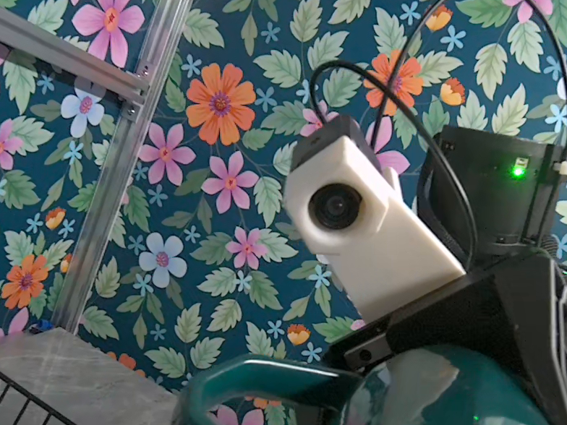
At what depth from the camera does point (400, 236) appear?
0.205 m

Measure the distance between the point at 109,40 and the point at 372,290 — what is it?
2.175 feet

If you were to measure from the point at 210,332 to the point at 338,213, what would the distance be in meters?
0.688

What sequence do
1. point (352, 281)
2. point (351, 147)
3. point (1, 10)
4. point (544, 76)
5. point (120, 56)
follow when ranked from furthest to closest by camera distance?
point (120, 56) > point (544, 76) > point (1, 10) > point (352, 281) > point (351, 147)

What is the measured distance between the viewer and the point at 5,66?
63.1 cm

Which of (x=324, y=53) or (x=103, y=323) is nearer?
(x=324, y=53)

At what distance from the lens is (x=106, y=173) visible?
0.862 meters

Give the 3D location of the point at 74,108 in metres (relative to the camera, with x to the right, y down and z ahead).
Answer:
(-0.293, -0.129, 0.752)

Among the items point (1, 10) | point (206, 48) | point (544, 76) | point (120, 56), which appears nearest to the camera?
point (1, 10)

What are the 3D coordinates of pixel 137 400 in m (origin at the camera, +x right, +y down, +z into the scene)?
(-0.222, 0.273, 0.727)

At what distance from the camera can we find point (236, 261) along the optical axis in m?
0.831

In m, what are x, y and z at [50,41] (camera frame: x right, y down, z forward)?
(-0.270, -0.180, 0.637)

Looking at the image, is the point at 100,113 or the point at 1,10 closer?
the point at 1,10

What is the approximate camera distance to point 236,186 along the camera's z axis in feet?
2.732

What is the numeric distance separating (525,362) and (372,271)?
0.073 metres

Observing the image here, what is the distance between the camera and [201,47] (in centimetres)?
85.1

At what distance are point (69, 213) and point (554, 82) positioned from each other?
2.510 feet

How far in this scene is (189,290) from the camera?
2.797ft

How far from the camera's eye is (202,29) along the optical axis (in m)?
0.851

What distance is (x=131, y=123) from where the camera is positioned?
0.852 metres

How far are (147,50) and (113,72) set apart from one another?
0.316ft

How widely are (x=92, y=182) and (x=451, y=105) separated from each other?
1.918ft

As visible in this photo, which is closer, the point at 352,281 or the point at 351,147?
the point at 351,147
